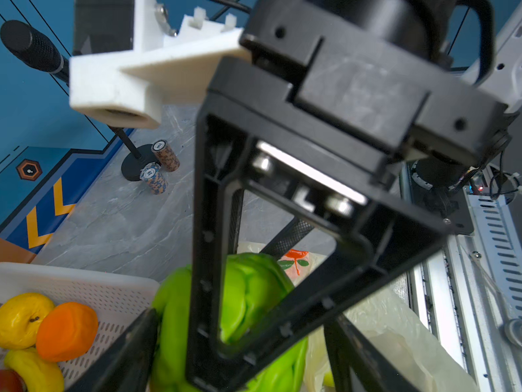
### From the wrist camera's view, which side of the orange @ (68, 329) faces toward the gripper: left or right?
Right

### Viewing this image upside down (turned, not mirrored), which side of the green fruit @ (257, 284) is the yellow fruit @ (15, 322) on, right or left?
Right

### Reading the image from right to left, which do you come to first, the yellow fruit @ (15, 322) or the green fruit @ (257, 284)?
The green fruit

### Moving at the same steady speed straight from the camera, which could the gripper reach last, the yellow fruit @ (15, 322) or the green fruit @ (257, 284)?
The yellow fruit

